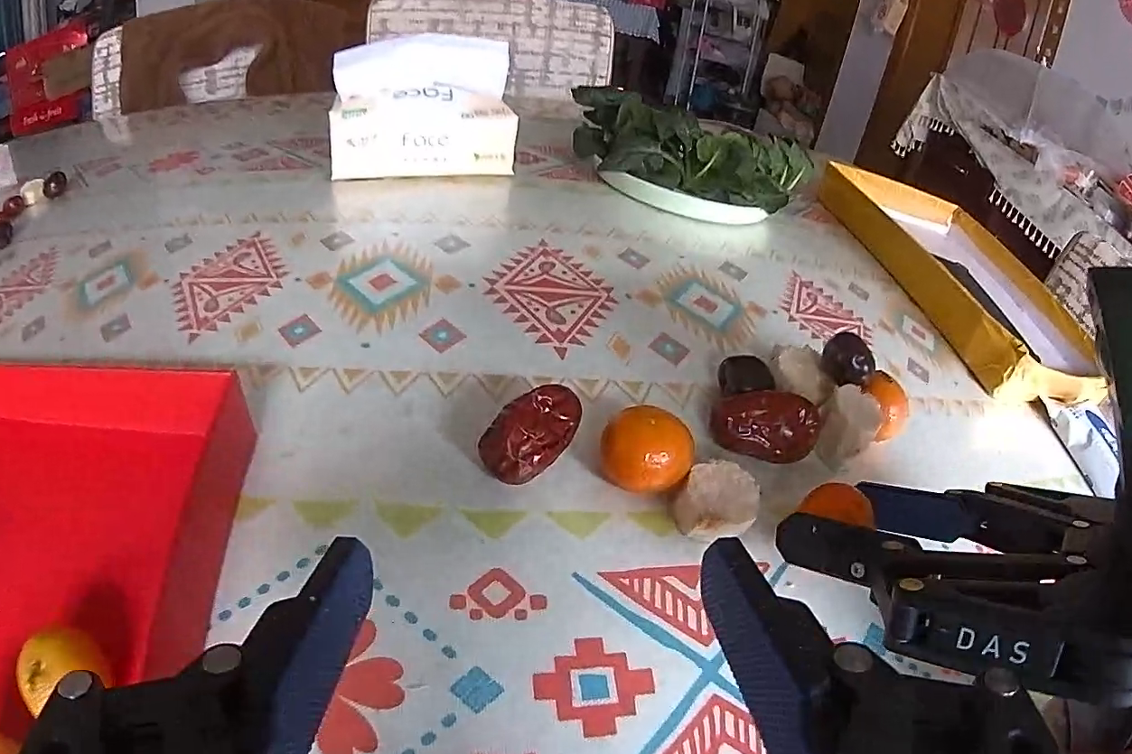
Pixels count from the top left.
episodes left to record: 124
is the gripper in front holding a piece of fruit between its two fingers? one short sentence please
no, there's nothing between its fingers.

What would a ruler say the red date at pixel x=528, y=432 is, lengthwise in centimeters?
4.5

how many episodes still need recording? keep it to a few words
124 episodes

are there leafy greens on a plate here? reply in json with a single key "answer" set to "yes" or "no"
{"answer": "yes"}

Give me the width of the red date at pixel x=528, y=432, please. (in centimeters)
2.6

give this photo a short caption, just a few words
robot grippers at a patterned dining table

